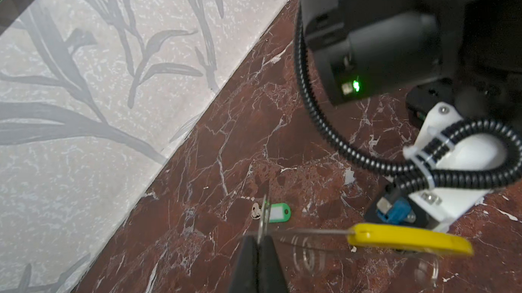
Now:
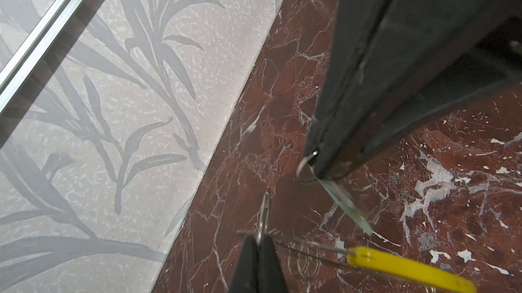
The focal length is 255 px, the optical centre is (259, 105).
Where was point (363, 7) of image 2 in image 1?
moved
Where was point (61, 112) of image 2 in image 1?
out of view
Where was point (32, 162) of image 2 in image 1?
[57, 30]
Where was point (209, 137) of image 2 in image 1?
[228, 62]
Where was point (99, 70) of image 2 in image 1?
out of view
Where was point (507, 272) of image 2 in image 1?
[516, 219]
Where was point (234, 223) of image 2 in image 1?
[242, 141]
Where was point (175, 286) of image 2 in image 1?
[174, 185]
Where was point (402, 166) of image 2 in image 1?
hidden
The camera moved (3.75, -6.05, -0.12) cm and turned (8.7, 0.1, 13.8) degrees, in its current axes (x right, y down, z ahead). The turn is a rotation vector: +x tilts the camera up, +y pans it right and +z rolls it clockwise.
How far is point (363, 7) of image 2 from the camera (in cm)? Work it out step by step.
Match in image 1: it moved, so can't triangulate
Depth by eye ≈ 6.2 cm
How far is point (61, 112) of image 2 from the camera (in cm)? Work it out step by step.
Match in image 1: out of view, so can't triangulate
Depth by eye ≈ 47.2 cm
